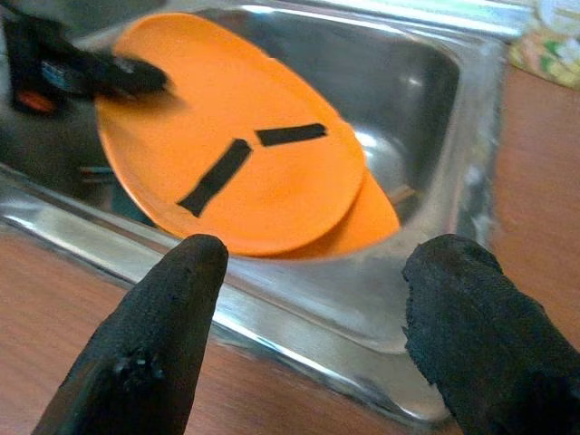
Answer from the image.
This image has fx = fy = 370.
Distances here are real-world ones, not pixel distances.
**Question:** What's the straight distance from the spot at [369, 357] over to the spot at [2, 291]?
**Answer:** 6.2 in.

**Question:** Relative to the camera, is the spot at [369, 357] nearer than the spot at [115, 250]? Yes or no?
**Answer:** Yes.

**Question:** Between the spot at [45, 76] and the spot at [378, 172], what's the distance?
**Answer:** 12.3 in.

